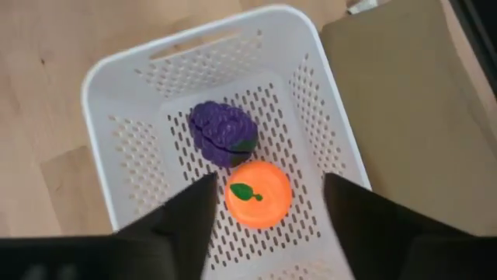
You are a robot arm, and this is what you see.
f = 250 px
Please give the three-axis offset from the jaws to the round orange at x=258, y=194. 4 millimetres to the left, 42 millimetres down, 62 millimetres forward
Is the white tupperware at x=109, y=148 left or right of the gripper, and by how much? 99 millimetres to the left
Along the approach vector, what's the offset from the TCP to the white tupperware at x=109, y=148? ~49 millimetres
